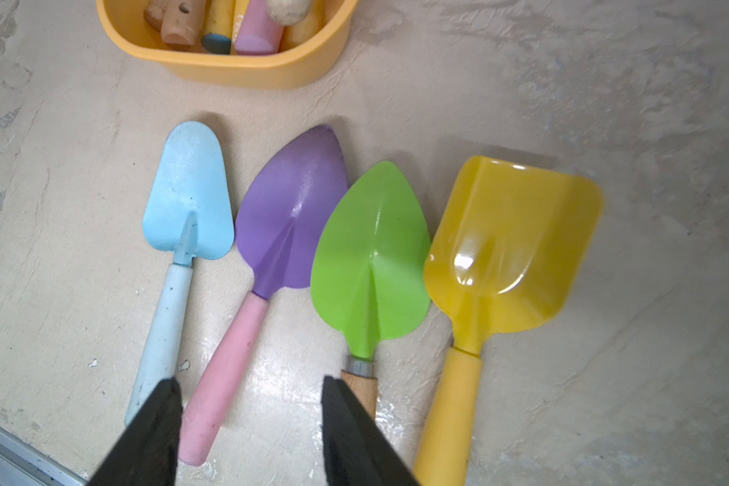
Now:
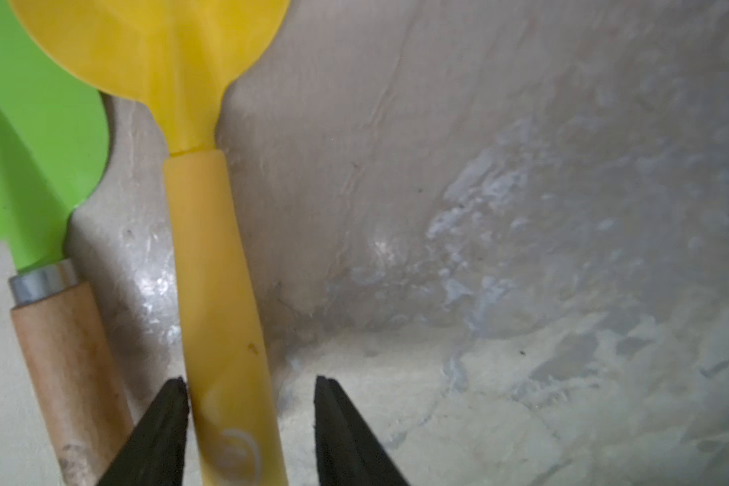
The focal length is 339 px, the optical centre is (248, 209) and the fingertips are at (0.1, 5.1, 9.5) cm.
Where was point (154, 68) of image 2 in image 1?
[462, 307]
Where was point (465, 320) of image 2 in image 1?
out of view
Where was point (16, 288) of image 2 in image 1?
[349, 363]
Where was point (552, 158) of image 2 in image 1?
[666, 461]
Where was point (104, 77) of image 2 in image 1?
[437, 297]
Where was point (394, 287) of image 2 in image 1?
[543, 480]
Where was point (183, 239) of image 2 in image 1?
[451, 389]
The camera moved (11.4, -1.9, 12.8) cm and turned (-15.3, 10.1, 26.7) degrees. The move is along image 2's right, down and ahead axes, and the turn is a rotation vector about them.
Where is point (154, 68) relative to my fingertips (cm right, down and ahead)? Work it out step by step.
Same point in image 1: (462, 307)
Lens distortion: small
With the camera's turn undone = (462, 307) rotated by (15.3, -10.1, -26.7) degrees = (386, 130)
Shift in x = 386 − 154 = 232 px
Pixels from centre = 386 − 248 = 138 px
Depth = (focal length × move right − pixels from centre × move ahead) ÷ shift = (339 × 11.4 − 138 × 12.8) ÷ 232 = (3864.6 − 1766.4) ÷ 232 = 2098.2 ÷ 232 = 9.0 cm
Right of the camera ≈ -2.5 cm
Down from the camera ≈ -3.5 cm
Offset = (right, down, depth) − fingertips = (-2.5, -3.5, 9.0) − (0.1, 5.1, 9.5) = (-2.6, -8.6, -0.5) cm
Between the fingers? no
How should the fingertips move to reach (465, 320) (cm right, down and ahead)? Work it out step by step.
Same point in image 1: out of view, so can't triangulate
Depth ≈ 11.2 cm
Right of the camera ≈ 7.2 cm
Down from the camera ≈ 3.4 cm
Offset = (right, down, depth) − fingertips = (7.2, 3.4, 11.2) − (0.1, 5.1, 9.5) = (7.1, -1.7, 1.7) cm
Between the fingers? no
